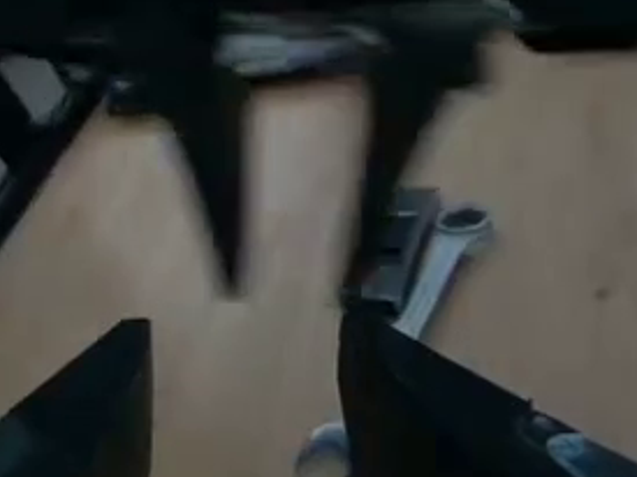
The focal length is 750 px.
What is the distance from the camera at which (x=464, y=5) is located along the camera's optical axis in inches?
7.90

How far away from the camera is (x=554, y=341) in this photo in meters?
0.280

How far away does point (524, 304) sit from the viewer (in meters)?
0.295

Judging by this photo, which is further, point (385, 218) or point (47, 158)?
point (47, 158)

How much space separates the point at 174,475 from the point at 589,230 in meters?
0.186

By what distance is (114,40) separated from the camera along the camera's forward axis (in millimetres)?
206

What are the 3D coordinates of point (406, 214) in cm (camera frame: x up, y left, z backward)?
(1.1, -3.6, -33.7)

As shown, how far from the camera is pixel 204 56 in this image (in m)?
0.210

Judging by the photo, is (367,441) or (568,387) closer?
(367,441)

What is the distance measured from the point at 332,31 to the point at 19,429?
164mm

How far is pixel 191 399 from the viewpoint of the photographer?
1.007ft

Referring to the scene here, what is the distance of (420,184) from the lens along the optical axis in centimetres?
36.5

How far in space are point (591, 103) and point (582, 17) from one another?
20.8 cm

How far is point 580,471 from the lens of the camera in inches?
2.71

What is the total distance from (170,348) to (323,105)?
0.184 meters

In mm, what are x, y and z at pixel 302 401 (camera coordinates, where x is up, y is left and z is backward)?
(-62, 7, -291)

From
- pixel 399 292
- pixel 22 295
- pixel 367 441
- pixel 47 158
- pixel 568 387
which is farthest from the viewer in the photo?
pixel 47 158

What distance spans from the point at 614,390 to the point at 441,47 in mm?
132

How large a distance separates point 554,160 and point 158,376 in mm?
196

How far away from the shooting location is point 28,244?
43.7cm

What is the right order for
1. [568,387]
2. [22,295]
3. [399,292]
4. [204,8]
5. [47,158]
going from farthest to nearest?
1. [47,158]
2. [22,295]
3. [399,292]
4. [568,387]
5. [204,8]

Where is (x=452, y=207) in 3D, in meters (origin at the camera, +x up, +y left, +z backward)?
(0.014, -0.057, -0.343)

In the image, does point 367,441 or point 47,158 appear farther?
point 47,158
